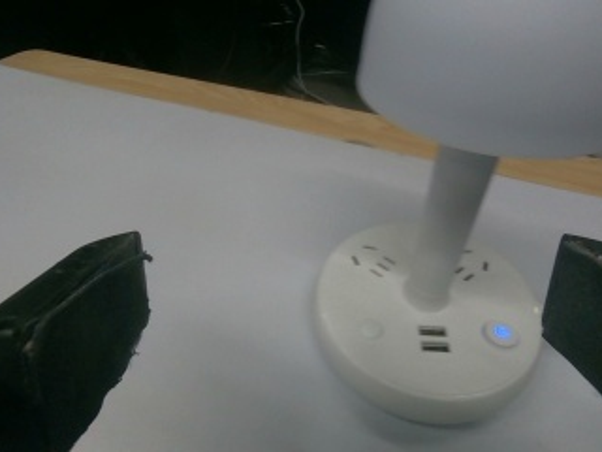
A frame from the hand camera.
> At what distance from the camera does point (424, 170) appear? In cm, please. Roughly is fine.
35
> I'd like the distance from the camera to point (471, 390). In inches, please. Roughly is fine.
7
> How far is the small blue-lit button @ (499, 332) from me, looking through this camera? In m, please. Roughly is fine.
0.20
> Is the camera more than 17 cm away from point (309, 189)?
yes
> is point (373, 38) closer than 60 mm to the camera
no
